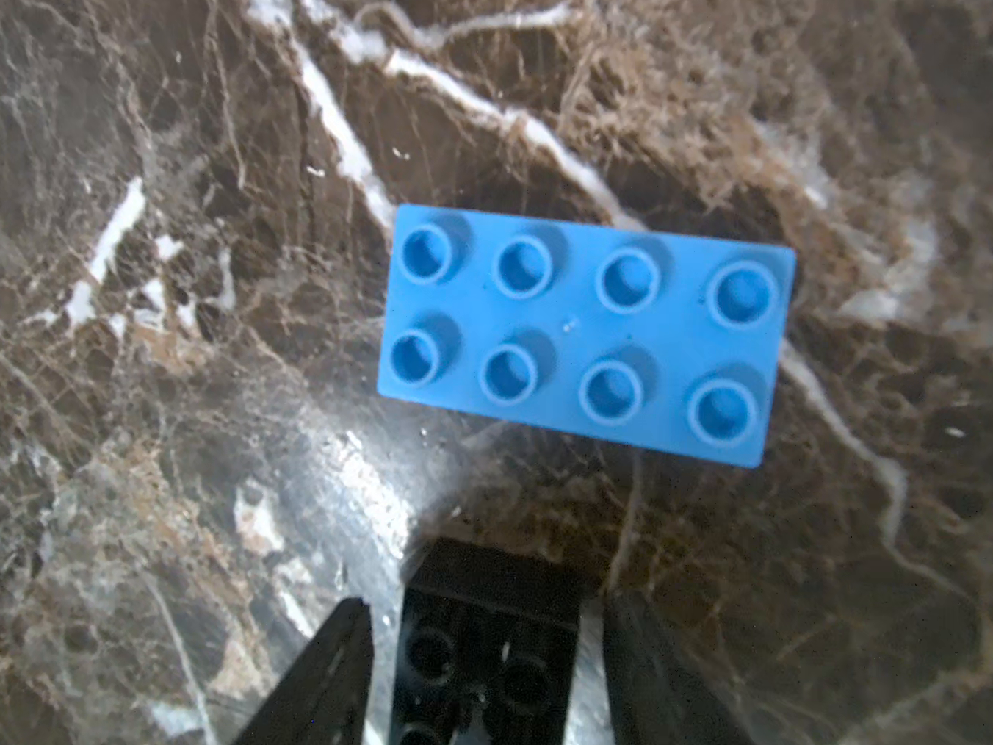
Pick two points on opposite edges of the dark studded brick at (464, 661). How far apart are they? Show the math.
Real size ≈ 3.0 cm
Opposite edges: (400, 654), (574, 674)
Size in the image = √((574 − 400)² + (674 − 654)²) = 175 px
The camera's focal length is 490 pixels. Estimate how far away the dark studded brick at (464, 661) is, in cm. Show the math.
Distance from the camera = focal length × real size ÷ size in the image = 490 × 3.0 ÷ 175 = 8.4 cm
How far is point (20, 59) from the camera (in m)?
0.124
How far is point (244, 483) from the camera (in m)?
0.117
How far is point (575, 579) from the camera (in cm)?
9.8
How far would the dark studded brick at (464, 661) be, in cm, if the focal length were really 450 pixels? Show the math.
Distance from the camera = focal length × real size ÷ size in the image = 450 × 3.0 ÷ 175 = 7.7 cm
